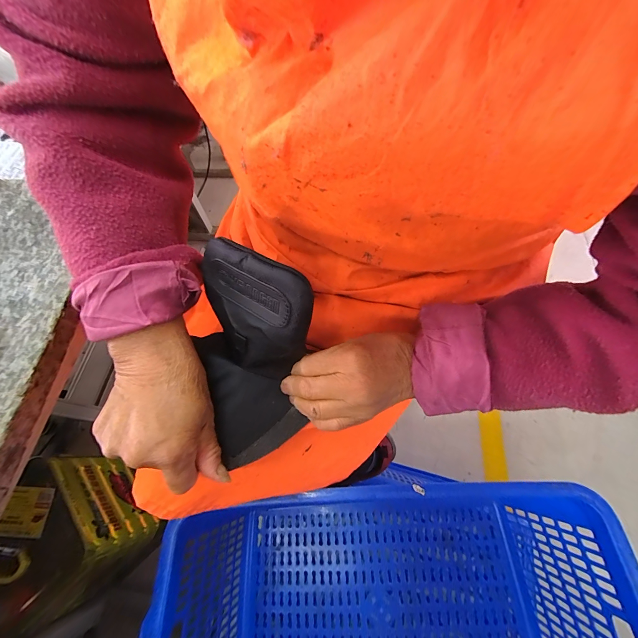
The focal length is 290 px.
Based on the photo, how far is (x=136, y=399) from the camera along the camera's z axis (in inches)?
8.15

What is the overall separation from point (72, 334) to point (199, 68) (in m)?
0.263

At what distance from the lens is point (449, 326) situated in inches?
9.09

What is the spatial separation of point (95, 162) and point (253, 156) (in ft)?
0.439

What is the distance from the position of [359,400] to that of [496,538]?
0.544 m

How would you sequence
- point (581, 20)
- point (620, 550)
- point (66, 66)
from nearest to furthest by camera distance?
point (581, 20)
point (66, 66)
point (620, 550)

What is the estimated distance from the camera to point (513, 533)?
1.717ft

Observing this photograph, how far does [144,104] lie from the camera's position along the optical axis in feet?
0.687

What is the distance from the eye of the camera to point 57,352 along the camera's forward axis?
0.264 metres

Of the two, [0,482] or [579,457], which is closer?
[0,482]

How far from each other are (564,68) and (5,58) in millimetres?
749

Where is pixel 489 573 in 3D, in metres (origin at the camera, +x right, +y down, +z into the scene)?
(0.301, 0.449, 0.515)

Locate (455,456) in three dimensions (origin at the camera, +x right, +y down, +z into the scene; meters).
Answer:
(0.377, 0.378, 0.804)

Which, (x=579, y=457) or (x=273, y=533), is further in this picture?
(x=579, y=457)

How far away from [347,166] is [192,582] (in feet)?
1.860

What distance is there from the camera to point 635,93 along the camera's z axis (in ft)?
0.237

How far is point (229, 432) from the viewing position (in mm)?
250

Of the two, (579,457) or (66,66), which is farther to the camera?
(579,457)

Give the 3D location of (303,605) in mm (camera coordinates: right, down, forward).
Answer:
(-27, 514, 524)

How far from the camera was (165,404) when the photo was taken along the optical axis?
0.679 feet

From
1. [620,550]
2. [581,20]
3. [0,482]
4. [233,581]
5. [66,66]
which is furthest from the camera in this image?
[233,581]

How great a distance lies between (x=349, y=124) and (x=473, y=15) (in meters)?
0.042

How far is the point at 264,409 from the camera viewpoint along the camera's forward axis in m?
0.260
